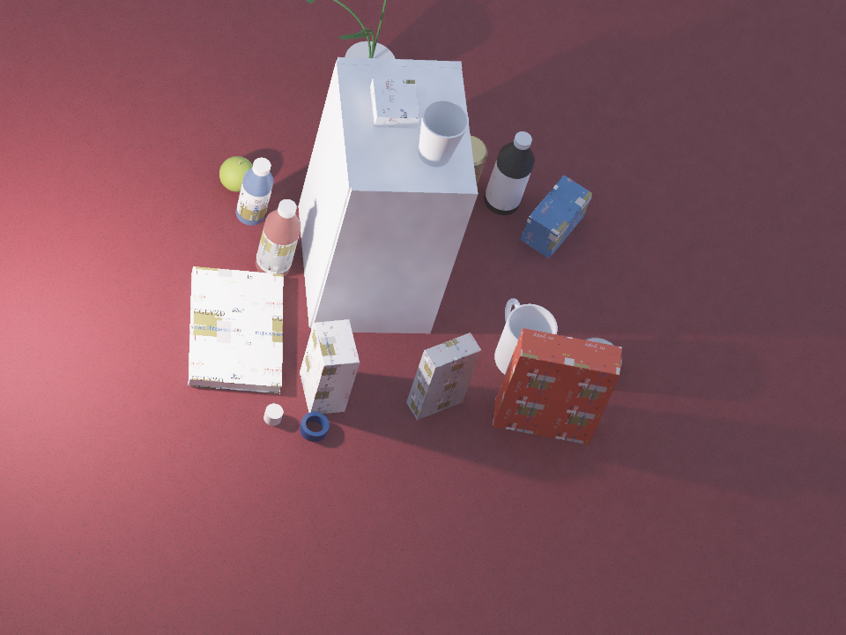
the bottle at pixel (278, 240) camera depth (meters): 5.23
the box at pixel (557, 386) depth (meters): 5.12
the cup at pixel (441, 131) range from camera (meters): 5.00
